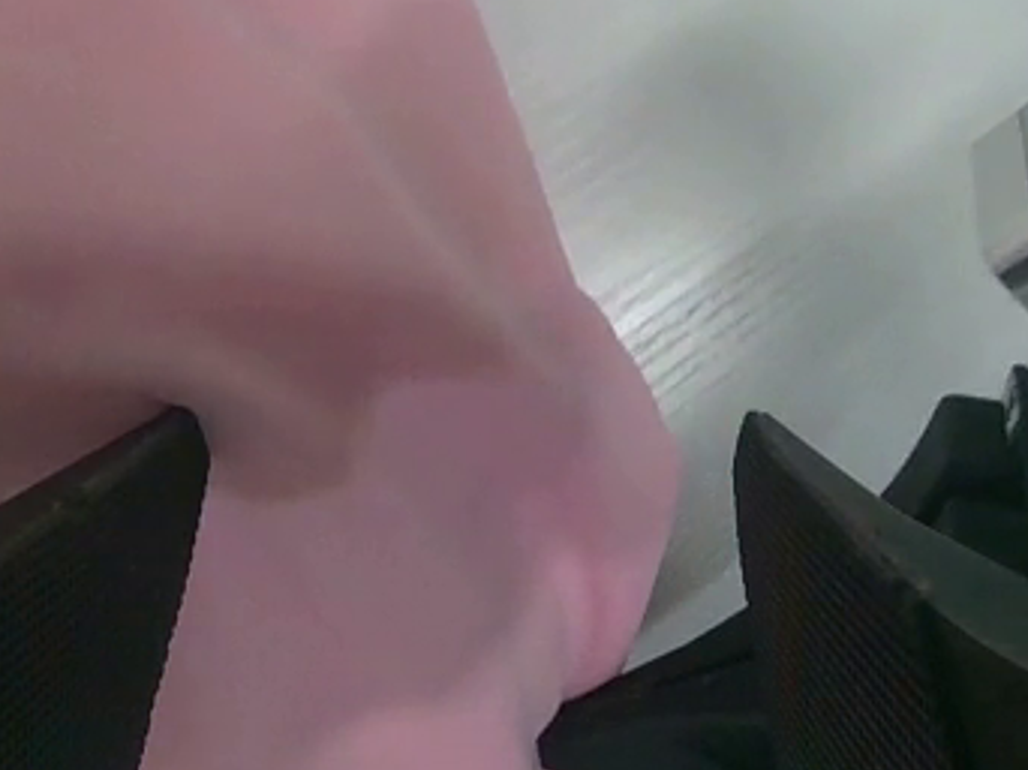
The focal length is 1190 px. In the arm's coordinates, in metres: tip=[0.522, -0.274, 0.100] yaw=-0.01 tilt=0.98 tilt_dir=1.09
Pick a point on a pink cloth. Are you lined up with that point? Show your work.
Pink cloth: at (103, 124)
Going straight down, the gripper lands at: (344, 401)
Offset right in the picture ≈ -0.035 m
Offset up in the picture ≈ 0.040 m
Picture right, in the arm's axes = (cos(yaw), sin(yaw)) = (cos(-0.01), sin(-0.01)) = (1.000, -0.010)
Picture up, in the arm's axes = (-sin(yaw), cos(yaw)) = (0.010, 1.000)
Move = offset right * picture right + offset up * picture up = -0.035 * (1.000, -0.010) + 0.040 * (0.010, 1.000) = (-0.035, 0.040) m
New position = tip + move = (0.522, -0.274) + (-0.035, 0.040) = (0.487, -0.234) m
Distance to move = sqrt((-0.035)^2 + 0.040^2) = 0.053 m
Lined up (within 0.02 m)? 0.053 >= 0.02, so no
